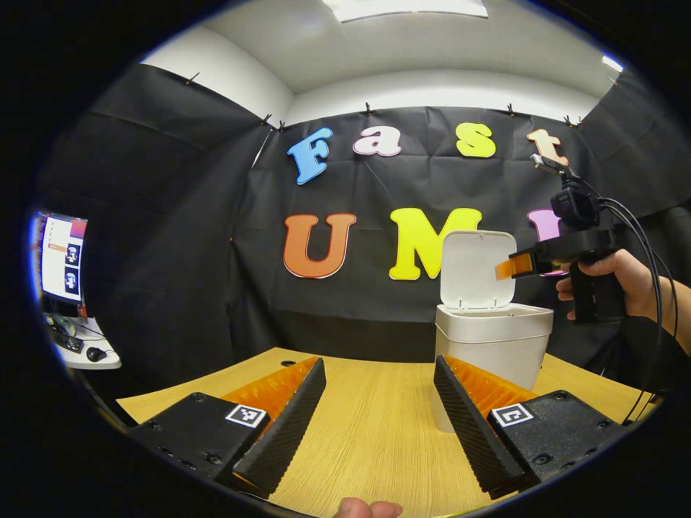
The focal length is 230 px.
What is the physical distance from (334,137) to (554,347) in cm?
138.9

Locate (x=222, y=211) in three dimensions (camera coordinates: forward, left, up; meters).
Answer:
(0.846, 0.518, 0.219)

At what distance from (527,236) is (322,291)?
0.778 m

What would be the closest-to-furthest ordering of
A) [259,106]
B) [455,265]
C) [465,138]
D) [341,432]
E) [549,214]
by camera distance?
1. [341,432]
2. [455,265]
3. [549,214]
4. [465,138]
5. [259,106]

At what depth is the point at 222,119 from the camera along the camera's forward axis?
738 millimetres

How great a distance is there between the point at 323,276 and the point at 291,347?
13.59 inches

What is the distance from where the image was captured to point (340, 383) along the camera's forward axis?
0.532 m

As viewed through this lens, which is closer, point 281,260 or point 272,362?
point 272,362

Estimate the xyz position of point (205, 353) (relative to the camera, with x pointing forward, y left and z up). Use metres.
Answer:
(0.705, 0.565, -0.402)

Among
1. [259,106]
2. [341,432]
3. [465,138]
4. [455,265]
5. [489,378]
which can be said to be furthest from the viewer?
[259,106]

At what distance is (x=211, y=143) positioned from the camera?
2.406ft

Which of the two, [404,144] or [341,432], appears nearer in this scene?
[341,432]

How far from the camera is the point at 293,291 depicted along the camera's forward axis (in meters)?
0.852

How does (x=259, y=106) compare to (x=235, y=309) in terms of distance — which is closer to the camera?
(x=235, y=309)

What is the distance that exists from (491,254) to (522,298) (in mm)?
382

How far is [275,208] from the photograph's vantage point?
0.937 m

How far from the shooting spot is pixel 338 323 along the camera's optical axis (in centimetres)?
77.7

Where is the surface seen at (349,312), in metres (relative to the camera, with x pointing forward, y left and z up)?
(0.776, -0.010, -0.210)

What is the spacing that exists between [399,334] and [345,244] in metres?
0.406

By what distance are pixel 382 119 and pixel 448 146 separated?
0.357 m

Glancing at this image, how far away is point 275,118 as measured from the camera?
3.411 ft

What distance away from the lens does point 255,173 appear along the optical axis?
96.3 cm

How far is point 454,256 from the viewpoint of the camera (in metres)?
0.447
